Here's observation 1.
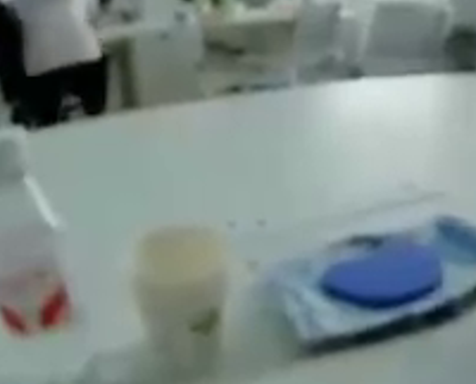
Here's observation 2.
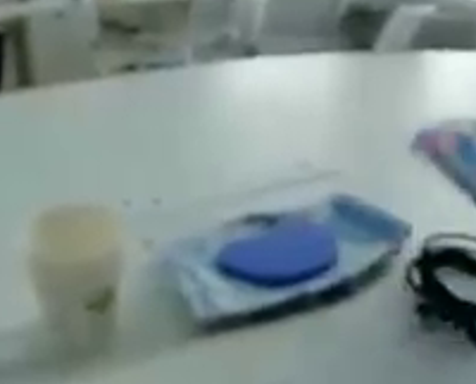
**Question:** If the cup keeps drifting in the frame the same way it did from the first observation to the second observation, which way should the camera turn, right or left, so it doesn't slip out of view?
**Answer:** left

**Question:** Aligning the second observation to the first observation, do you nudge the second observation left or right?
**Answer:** right

